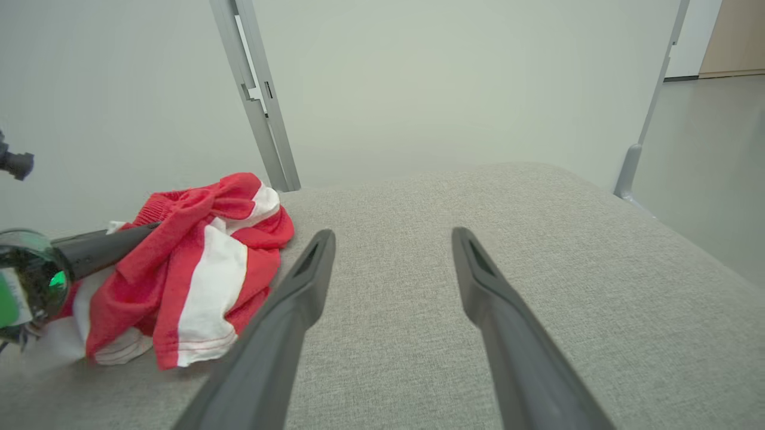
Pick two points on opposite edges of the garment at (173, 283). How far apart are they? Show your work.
Real size ≈ 18.4 cm
Edges: (119, 363), (248, 174)
Apparent size = √((248 - 119)² + (363 - 174)²) = 229 px
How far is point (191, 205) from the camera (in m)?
0.234
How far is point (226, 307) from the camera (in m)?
0.210
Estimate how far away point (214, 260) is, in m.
0.225
